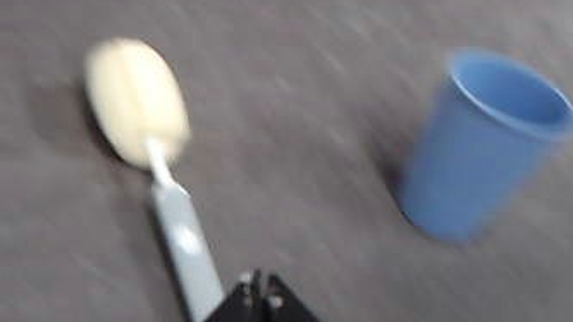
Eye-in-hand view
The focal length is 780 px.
Which is nearer to the fingers' tips: the grey handle at [200, 281] or the cup at [498, 121]?
My pick is the grey handle.

